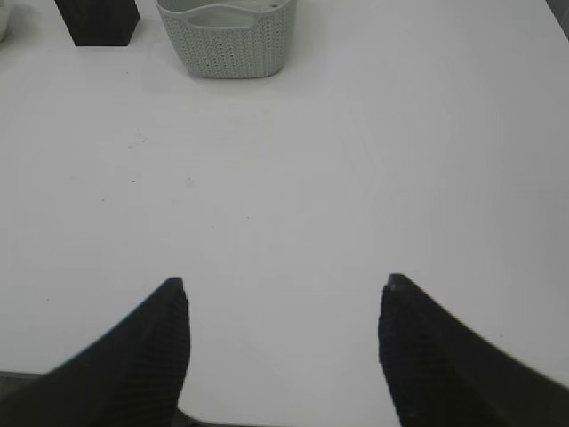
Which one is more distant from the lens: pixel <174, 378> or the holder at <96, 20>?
the holder at <96, 20>
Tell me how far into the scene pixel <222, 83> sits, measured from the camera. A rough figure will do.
around 53cm
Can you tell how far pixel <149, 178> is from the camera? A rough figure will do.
around 44cm
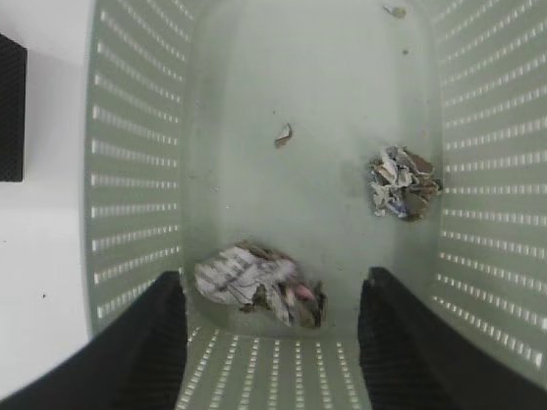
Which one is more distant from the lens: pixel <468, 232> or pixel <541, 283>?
pixel <468, 232>
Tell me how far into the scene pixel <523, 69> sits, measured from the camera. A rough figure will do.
around 18cm
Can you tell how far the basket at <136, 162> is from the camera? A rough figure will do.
around 20cm
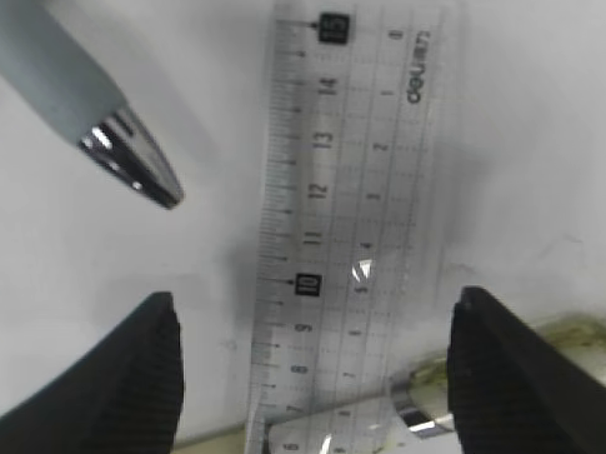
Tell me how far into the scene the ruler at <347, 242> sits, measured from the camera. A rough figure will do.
around 12cm
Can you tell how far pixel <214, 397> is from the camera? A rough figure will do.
around 15cm
